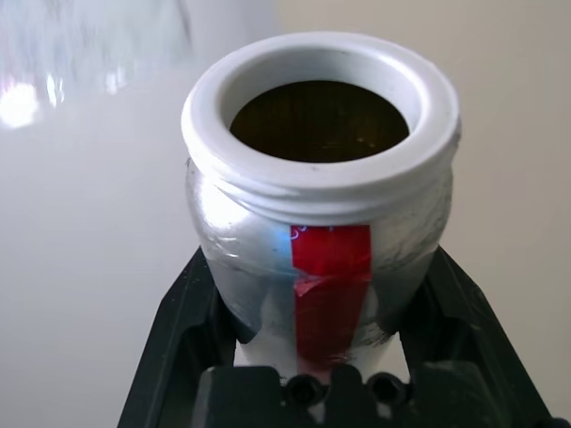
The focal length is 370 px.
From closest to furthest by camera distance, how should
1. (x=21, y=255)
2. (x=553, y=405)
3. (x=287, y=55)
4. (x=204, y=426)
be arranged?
(x=204, y=426)
(x=287, y=55)
(x=553, y=405)
(x=21, y=255)

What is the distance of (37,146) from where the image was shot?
35.6cm

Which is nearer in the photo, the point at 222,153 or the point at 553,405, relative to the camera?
the point at 222,153

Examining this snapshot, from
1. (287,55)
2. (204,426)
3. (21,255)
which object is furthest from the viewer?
(21,255)

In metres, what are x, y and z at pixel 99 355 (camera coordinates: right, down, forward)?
(-0.187, 0.142, 0.367)

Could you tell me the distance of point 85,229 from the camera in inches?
14.20

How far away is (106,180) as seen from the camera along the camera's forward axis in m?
0.357

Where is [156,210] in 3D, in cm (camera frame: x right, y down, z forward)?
(-12.4, -0.4, 35.6)

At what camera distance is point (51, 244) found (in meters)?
0.362

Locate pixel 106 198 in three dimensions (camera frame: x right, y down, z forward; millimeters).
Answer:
(-173, -15, 358)

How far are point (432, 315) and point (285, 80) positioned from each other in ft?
0.196

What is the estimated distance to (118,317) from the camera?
364mm

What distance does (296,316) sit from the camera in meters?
0.072

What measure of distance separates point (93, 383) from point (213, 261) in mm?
380

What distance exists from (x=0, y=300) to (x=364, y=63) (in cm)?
44.0

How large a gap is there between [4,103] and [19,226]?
0.387 ft

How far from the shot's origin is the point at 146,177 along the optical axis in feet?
1.165

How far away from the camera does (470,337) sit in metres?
0.072

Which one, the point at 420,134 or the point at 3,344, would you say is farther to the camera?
the point at 3,344

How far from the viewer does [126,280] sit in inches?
14.26

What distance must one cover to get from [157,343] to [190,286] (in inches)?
0.65

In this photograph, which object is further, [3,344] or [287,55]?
[3,344]

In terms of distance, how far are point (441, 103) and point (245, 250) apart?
0.042m
